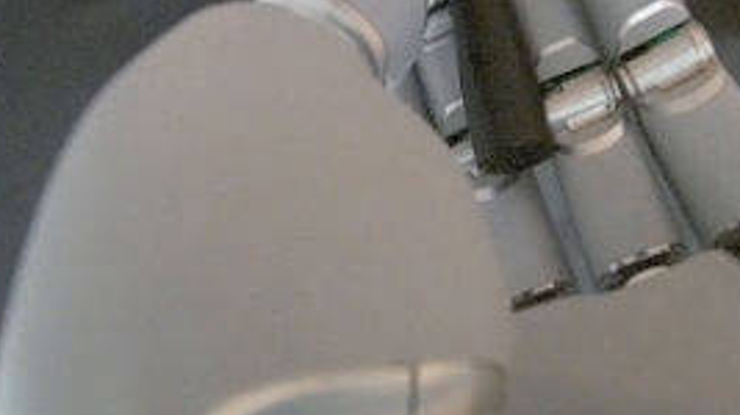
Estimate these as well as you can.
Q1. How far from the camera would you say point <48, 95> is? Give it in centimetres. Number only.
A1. 72.4

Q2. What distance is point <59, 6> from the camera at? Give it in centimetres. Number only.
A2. 70.8

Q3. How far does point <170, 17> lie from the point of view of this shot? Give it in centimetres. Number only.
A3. 66.9

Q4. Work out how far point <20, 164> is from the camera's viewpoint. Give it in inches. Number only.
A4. 29.3

